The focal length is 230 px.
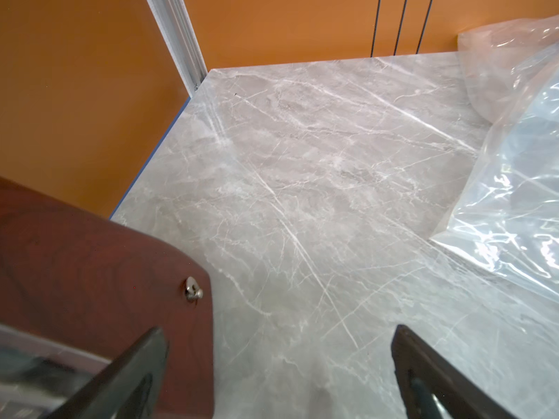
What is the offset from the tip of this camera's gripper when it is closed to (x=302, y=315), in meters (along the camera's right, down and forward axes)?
(0.017, 0.028, 0.087)

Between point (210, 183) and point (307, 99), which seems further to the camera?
point (307, 99)

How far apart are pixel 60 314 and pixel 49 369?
17mm

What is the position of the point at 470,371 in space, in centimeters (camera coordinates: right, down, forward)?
(12.0, 9.6, 15.0)

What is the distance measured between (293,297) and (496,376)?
13.4 cm

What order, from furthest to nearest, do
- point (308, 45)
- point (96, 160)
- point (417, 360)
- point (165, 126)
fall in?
point (308, 45) > point (165, 126) > point (96, 160) > point (417, 360)

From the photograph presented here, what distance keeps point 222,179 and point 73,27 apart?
22.1 centimetres

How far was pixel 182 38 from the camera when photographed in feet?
1.364

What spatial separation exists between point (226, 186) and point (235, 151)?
0.186 feet

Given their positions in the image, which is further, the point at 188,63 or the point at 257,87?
the point at 188,63

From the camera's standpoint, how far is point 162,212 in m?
0.265

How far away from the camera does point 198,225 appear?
0.247m

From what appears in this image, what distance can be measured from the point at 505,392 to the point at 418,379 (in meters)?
0.116

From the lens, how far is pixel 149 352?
0.083m

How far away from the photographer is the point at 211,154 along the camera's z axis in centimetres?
30.8

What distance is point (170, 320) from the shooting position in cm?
13.8

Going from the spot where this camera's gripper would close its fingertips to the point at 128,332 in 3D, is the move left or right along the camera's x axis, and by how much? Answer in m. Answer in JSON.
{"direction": "left", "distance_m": 0.069}

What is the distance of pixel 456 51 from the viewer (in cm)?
38.1

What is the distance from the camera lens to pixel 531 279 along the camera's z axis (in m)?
0.169

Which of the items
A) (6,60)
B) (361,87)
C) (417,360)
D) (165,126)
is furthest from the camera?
(165,126)

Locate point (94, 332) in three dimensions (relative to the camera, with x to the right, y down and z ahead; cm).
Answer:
(-7.3, 4.5, 9.3)

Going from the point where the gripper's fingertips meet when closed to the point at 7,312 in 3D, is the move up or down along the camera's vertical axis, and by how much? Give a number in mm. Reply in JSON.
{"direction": "up", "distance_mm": 20}

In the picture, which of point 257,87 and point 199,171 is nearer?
point 199,171

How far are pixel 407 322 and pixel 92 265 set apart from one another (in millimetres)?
193

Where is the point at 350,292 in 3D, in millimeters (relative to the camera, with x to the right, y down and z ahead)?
(56, 61, 187)

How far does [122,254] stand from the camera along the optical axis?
0.119 m

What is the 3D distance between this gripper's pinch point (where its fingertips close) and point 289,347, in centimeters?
8.9
